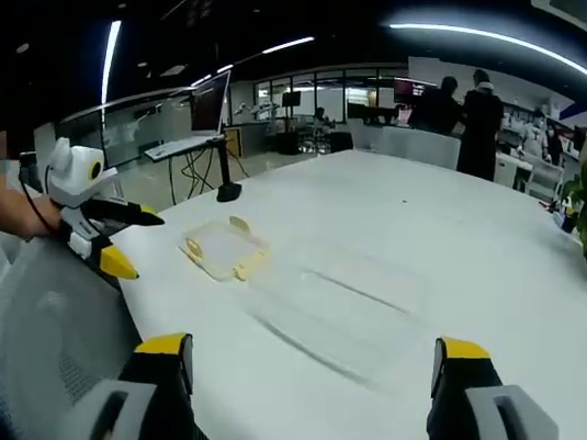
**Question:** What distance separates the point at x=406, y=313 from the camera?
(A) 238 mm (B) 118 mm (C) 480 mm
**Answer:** (A)

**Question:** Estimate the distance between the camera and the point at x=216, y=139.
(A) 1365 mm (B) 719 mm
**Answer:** (B)

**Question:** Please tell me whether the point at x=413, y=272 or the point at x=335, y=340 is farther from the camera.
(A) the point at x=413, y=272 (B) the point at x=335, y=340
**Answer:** (A)

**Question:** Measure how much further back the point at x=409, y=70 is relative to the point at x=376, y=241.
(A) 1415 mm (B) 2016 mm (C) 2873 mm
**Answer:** (C)

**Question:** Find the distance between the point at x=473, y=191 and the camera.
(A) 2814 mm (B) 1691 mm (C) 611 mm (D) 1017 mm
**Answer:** (C)

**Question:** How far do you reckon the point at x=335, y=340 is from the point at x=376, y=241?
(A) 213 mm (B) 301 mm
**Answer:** (A)

